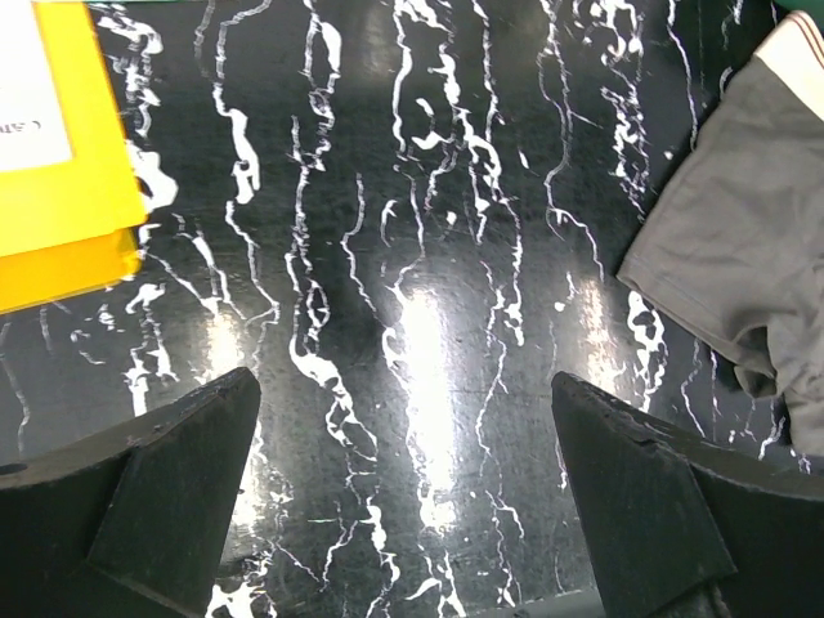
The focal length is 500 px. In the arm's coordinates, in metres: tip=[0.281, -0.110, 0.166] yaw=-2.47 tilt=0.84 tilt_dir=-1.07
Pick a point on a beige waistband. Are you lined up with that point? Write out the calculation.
Beige waistband: at (791, 50)
Where the gripper would land if it went straight down: (362, 334)
Gap right in the picture: about 0.282 m
Gap up in the picture: about 0.189 m
Picture right, in the arm's axes = (cos(yaw), sin(yaw)) = (cos(-2.47), sin(-2.47)) = (-0.783, -0.622)
Picture up, in the arm's axes = (-sin(yaw), cos(yaw)) = (0.622, -0.783)
Move = gap right * picture right + gap up * picture up = 0.282 * (-0.783, -0.622) + 0.189 * (0.622, -0.783) = (-0.103, -0.323) m
Target = tip + move = (0.281, -0.110) + (-0.103, -0.323) = (0.178, -0.433) m
Distance to move = sqrt((-0.103)^2 + (-0.323)^2) = 0.339 m
Lined up (within 0.02 m)? 0.339 >= 0.02, so no
